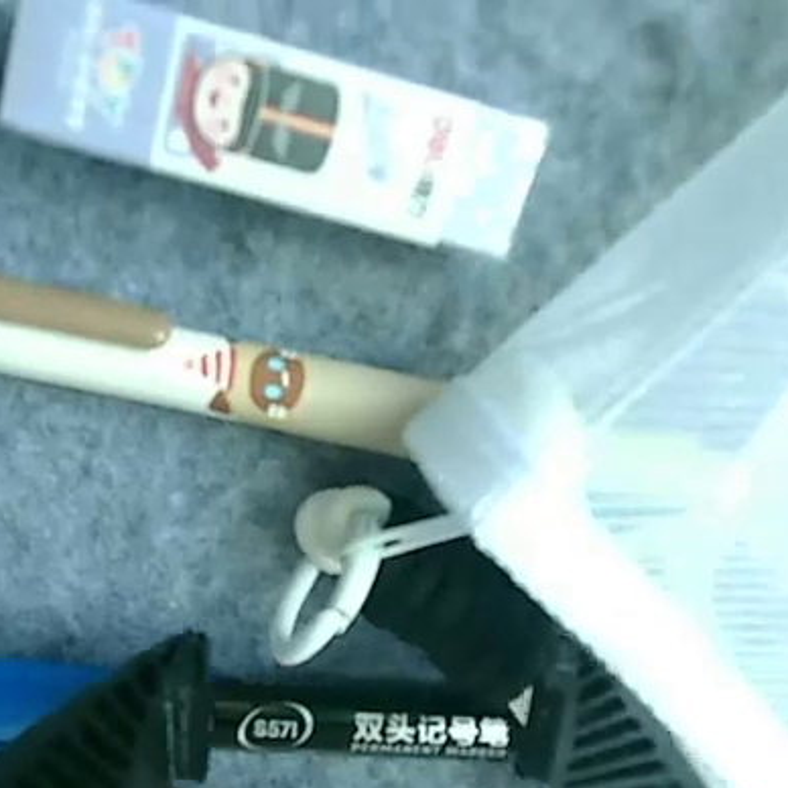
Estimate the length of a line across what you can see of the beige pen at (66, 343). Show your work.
Physical span ≈ 1.2 cm
Edges: (58, 384), (77, 293)
Span in pixels = √((77 - 58)² + (384 - 293)²) = 93 px
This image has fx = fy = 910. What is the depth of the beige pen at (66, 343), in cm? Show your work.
Distance from the camera = focal length × physical span / span in pixels = 910 × 1.2 / 93 = 11.7 cm
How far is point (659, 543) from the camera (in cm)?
13.7
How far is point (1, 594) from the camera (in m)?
0.139
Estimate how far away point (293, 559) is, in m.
0.138
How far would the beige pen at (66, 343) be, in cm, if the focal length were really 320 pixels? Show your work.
Distance from the camera = focal length × physical span / span in pixels = 320 × 1.2 / 93 = 4.1 cm
